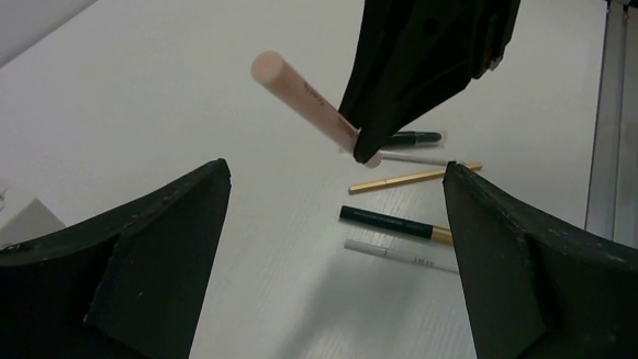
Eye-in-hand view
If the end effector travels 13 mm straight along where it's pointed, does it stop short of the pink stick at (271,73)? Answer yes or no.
yes
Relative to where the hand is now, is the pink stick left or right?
left
